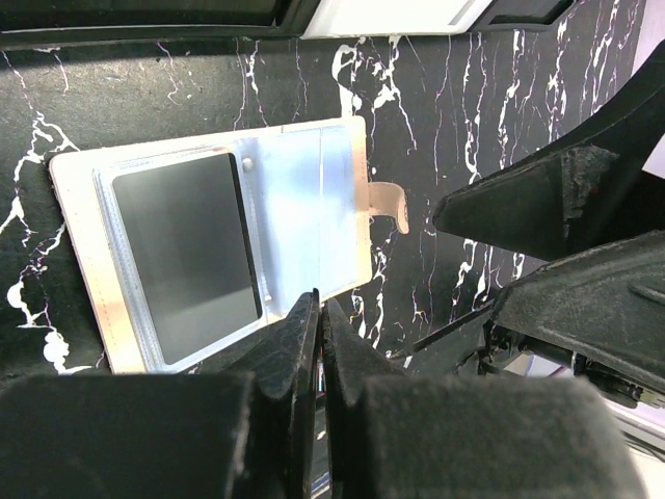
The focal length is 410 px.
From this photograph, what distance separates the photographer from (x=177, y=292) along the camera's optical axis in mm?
176

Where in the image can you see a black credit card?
(187, 244)

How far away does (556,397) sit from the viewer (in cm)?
3.3

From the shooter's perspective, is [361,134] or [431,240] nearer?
[361,134]

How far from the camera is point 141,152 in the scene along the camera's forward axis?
158 mm

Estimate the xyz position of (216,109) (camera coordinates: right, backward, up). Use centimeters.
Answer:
(-4.9, -18.2, 6.4)

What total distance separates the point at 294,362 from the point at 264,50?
0.159 meters

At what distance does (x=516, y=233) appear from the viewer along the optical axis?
7.01 inches

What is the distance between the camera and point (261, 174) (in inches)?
7.59

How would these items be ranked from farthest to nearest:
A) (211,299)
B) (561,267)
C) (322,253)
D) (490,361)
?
(490,361) > (322,253) > (211,299) > (561,267)

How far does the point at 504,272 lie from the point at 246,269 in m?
0.313

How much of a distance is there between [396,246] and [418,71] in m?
0.117

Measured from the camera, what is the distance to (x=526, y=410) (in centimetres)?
3.2

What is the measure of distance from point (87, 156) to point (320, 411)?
21.4cm

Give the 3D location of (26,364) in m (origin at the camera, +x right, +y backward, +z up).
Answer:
(-0.115, -0.155, -0.043)

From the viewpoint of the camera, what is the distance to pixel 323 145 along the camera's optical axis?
216 millimetres

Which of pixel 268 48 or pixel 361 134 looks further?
pixel 361 134

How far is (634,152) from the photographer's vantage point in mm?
163
